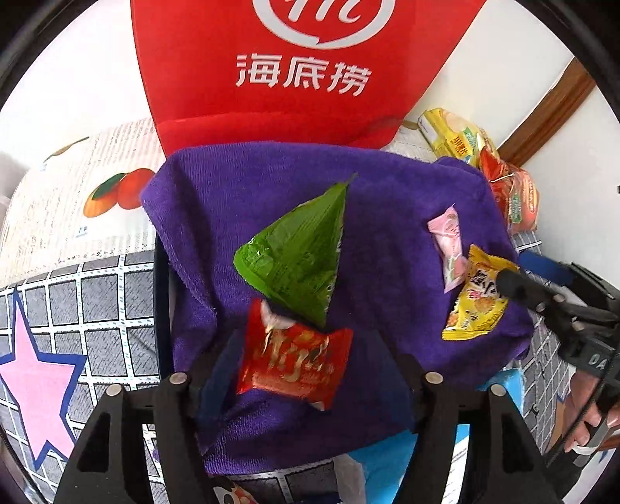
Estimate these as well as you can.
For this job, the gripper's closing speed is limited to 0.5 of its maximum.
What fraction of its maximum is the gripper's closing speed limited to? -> 0.5 of its maximum
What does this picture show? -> It shows a few small wrapped packets on a purple cloth, with dark gripper parts at the edges and a red bag behind.
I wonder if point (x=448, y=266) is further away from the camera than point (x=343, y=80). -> Yes
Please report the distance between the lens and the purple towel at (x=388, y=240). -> I'd estimate 7.5 inches.
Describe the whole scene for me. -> Several small, colourful packets lie on a purple cloth, including a green one, a red one, a yellow one and a pink one. A red bag with white Chinese characters stands behind them, and a grey checked covering with a pink star is visible underneath. Dark gripper parts reach in from the bottom and the right.
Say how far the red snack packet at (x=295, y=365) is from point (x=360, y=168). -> About 6.2 inches.
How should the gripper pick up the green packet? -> Gently, without crushing it
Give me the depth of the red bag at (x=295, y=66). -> About 4.6 inches.
